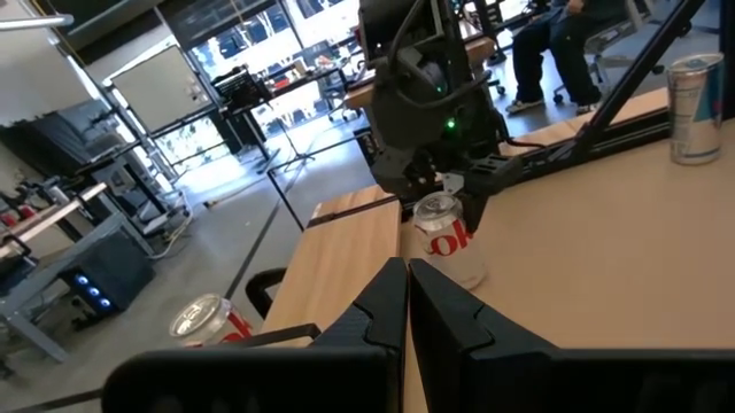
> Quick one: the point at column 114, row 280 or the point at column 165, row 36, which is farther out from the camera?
The point at column 165, row 36.
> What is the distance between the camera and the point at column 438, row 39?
Approx. 0.34 meters.
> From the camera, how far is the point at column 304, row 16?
Approx. 3.82 meters.
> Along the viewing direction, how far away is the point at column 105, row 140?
Approx. 3.38 meters.
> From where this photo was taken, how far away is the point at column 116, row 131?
Approx. 3.53 meters.
